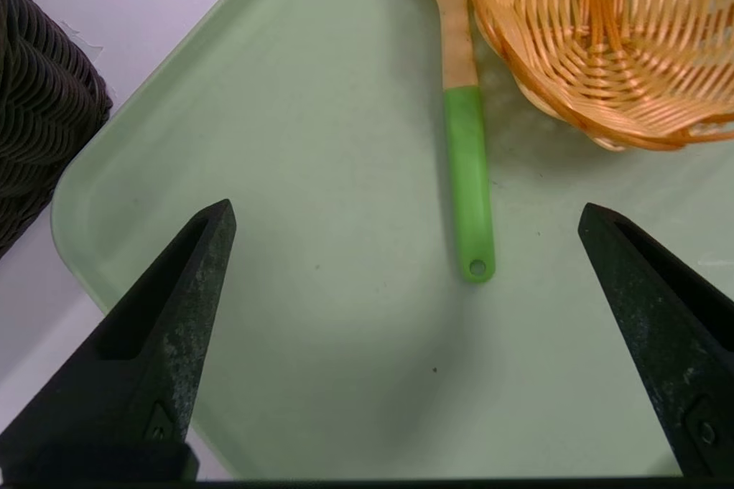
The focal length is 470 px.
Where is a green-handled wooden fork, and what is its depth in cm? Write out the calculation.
Pixel: (462, 113)
Edge pixels: (447, 127), (483, 122)
Span in the image = √((483 - 447)² + (127 - 122)²) = 36 px
True span ≈ 1.4 cm
Depth = focal length · true span / span in the image = 470 · 1.4 / 36 = 18.3 cm
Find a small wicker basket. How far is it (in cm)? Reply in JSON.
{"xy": [583, 24], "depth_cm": 16.4}
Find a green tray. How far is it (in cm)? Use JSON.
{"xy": [391, 371], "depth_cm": 19.1}
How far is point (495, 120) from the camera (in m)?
0.19
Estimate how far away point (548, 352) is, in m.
0.18
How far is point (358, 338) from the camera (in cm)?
19.5
